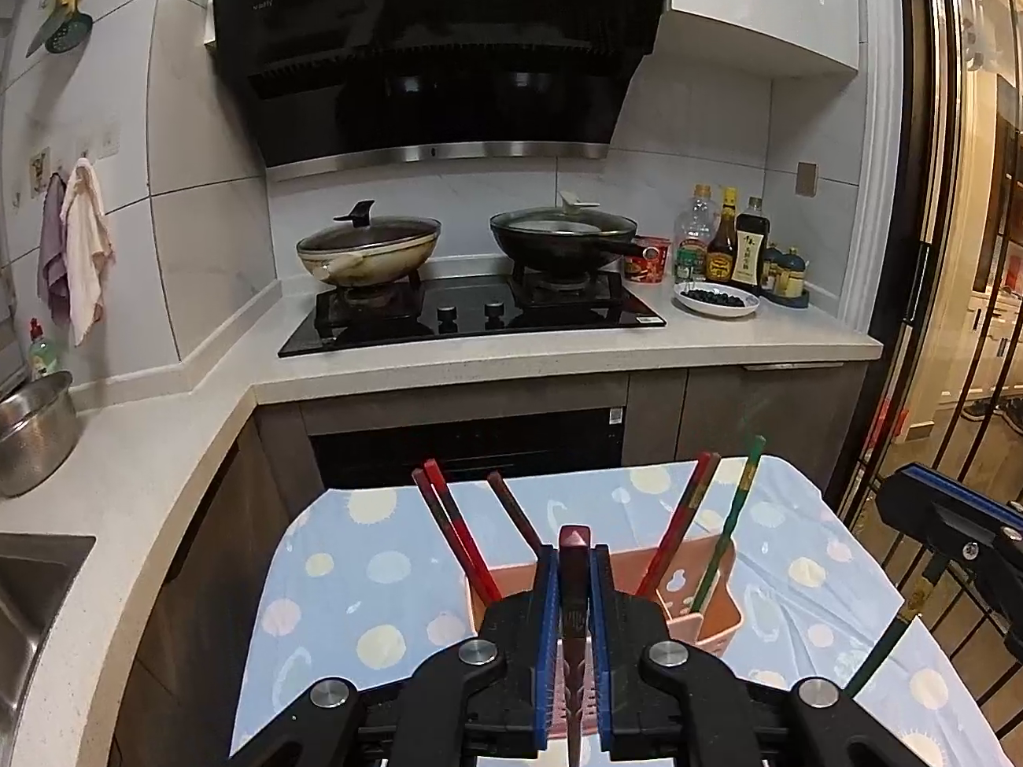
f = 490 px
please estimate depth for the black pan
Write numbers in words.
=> ninety-two centimetres
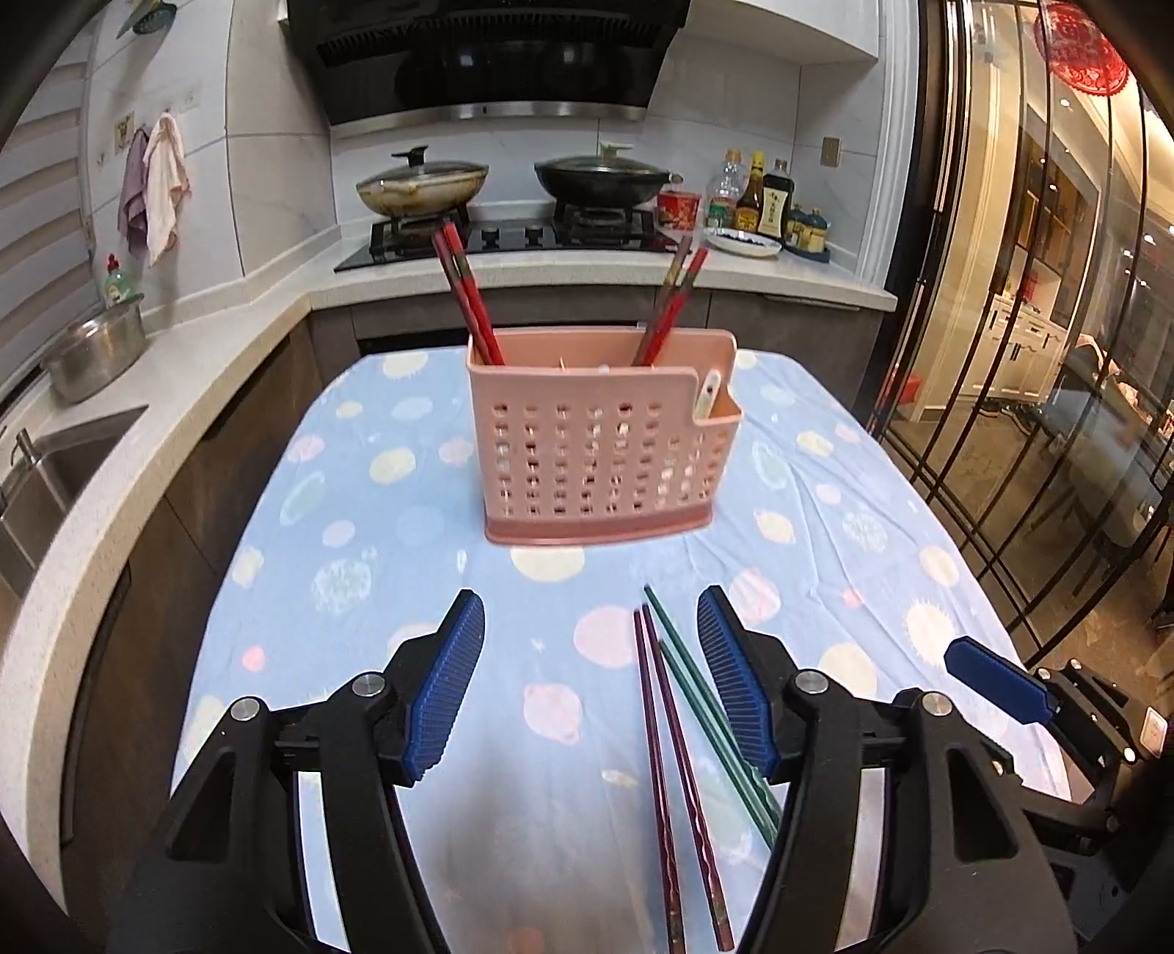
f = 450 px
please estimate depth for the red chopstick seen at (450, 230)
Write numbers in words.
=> twenty-five centimetres
